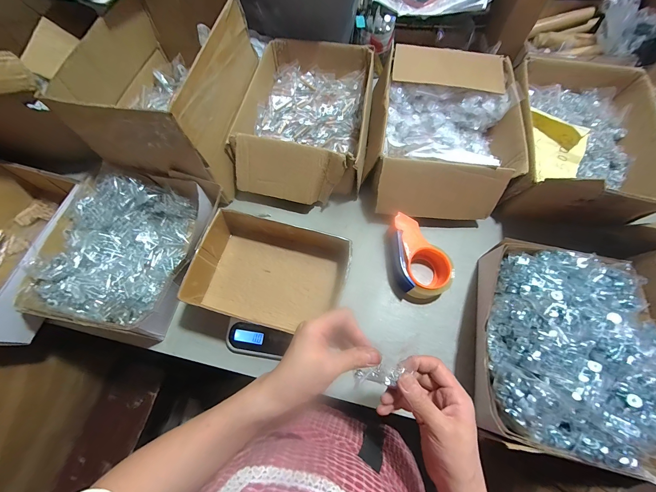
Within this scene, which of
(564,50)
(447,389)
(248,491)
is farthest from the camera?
(564,50)

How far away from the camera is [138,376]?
2.631ft

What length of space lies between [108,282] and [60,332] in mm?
265

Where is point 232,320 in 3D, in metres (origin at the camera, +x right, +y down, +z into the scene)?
(-0.176, 0.137, 0.506)

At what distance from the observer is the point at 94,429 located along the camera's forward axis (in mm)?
732

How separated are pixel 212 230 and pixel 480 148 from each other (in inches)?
22.70

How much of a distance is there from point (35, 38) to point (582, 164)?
108.4cm

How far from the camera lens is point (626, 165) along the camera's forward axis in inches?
22.68

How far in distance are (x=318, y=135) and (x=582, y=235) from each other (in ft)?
1.911

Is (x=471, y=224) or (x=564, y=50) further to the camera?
(x=564, y=50)

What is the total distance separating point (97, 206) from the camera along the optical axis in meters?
0.506

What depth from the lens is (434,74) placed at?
0.597 metres

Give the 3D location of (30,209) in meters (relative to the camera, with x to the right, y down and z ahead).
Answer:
(-0.637, -0.077, 0.589)

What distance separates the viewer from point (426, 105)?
60.6 cm

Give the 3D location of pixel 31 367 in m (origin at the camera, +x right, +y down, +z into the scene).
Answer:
(-0.609, 0.251, 0.567)

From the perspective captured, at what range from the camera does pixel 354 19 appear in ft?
2.125

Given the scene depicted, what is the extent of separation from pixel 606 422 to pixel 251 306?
526 mm

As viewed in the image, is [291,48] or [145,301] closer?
[145,301]

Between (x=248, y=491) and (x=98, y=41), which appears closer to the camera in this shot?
(x=248, y=491)

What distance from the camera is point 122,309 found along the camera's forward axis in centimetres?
47.5

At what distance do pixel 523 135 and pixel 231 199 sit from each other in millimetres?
598

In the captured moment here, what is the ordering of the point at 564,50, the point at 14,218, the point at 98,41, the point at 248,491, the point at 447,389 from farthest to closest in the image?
the point at 564,50 > the point at 14,218 > the point at 98,41 > the point at 447,389 > the point at 248,491

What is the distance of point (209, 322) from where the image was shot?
518 mm
